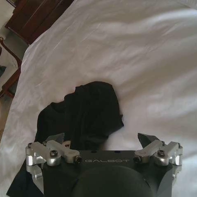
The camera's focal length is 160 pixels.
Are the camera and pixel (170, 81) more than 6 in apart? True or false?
true
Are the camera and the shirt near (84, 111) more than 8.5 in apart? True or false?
true
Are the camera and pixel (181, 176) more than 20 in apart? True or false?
false
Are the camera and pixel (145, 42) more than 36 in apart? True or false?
false
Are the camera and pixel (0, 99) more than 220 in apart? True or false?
false
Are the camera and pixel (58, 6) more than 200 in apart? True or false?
false
